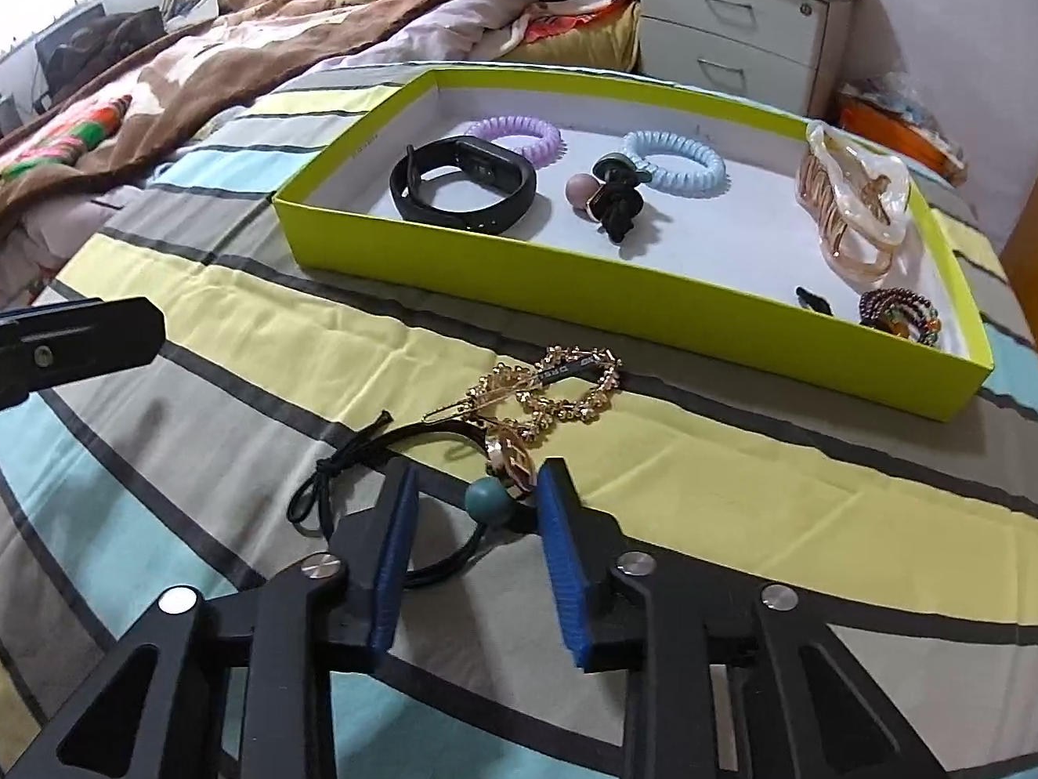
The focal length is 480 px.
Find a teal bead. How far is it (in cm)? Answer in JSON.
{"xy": [486, 500], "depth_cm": 11.6}
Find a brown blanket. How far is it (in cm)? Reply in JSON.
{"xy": [217, 65], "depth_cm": 61.5}
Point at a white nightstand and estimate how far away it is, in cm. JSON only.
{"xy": [731, 27], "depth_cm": 65.5}
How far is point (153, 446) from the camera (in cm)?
14.6
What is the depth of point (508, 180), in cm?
19.9
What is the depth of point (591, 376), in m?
0.146
